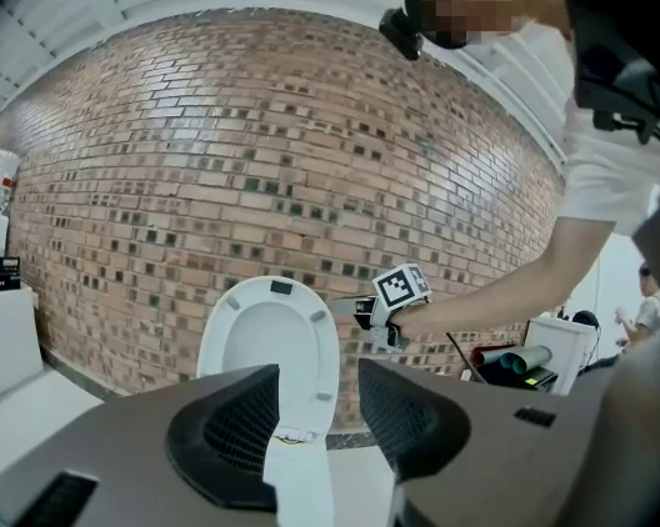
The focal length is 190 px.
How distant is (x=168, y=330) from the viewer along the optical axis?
0.56 m

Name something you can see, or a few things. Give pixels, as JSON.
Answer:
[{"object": "lid", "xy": [270, 347]}]

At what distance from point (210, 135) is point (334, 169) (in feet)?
1.70

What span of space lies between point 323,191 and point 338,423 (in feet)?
3.34

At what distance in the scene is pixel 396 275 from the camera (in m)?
0.33

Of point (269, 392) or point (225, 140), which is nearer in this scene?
point (269, 392)

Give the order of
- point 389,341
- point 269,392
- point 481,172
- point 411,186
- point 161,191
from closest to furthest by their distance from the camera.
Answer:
point 269,392
point 389,341
point 161,191
point 411,186
point 481,172

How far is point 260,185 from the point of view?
635 mm

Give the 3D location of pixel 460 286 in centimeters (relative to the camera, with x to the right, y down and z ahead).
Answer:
(65.4, 11.1, 84.1)

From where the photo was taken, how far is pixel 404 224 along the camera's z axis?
761mm

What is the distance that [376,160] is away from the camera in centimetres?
73.3

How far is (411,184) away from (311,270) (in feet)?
1.89

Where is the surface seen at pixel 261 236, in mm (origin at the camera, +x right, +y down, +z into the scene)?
(-241, -97, 641)

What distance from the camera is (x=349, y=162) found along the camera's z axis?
70.7 centimetres

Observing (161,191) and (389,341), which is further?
(161,191)

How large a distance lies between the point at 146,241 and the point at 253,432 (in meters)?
0.83

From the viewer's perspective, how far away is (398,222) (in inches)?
29.71

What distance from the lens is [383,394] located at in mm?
73
